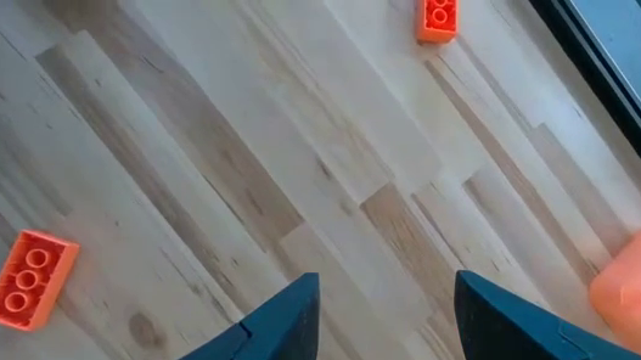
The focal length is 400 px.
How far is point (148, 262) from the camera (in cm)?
31.1
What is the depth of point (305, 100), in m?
0.349
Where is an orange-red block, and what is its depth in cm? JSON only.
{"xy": [43, 256], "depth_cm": 28.5}
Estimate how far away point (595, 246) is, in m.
0.399
